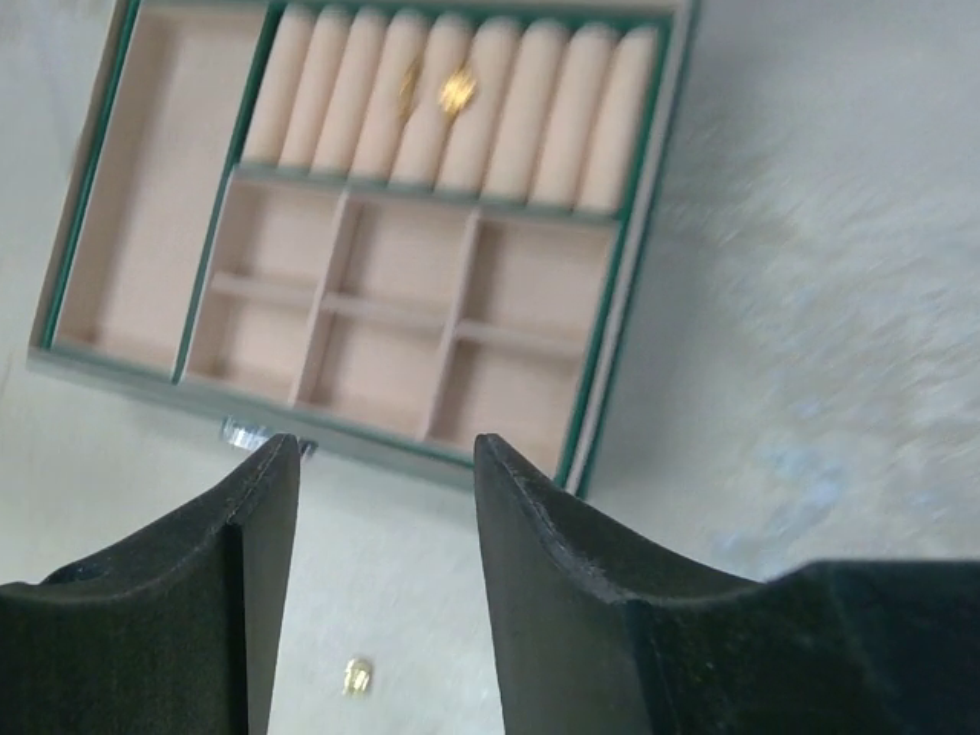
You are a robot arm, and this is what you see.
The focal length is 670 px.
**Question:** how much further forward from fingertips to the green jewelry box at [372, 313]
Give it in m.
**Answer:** Close to 0.085 meters.

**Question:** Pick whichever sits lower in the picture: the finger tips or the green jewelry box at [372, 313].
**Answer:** In the picture, the finger tips appear lower than the green jewelry box at [372, 313].

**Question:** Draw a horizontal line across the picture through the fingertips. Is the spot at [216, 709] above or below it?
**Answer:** In the picture, the spot at [216, 709] is below the fingertips.

